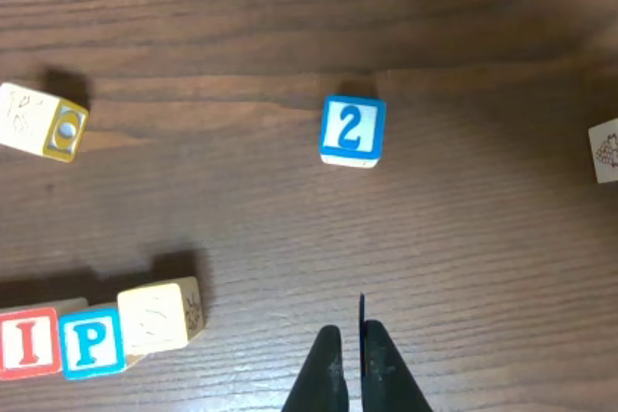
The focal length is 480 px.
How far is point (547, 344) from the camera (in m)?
0.254
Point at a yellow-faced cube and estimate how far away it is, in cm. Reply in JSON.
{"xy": [160, 306], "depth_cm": 22.3}
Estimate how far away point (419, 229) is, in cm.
25.8
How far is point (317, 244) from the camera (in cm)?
25.8
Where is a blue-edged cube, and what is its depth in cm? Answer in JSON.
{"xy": [353, 114], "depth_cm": 23.2}
